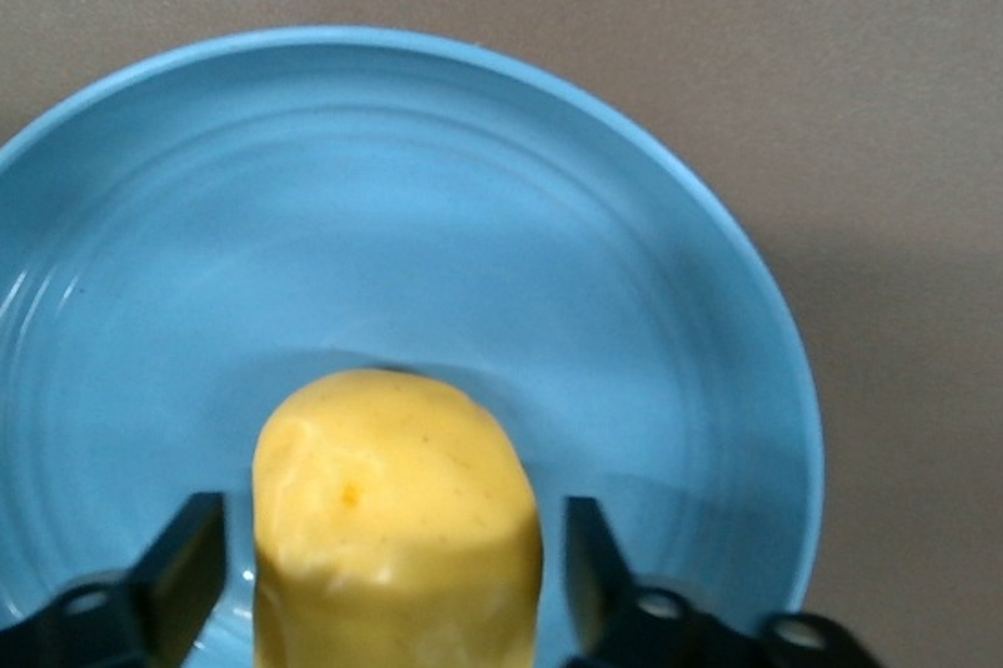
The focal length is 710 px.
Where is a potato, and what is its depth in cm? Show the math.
Position in the image: (395, 528)
Edge pixels: (253, 535), (541, 535)
Apparent size = 541 - 253 = 288 px
True size ≈ 5.6 cm
Depth = focal length * true size / apparent size = 710 * 5.6 / 288 = 13.8 cm
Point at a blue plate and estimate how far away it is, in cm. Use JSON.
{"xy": [354, 210], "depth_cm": 15.2}
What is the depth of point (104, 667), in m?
0.092
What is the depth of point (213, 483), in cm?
16.6
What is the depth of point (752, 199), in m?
0.157
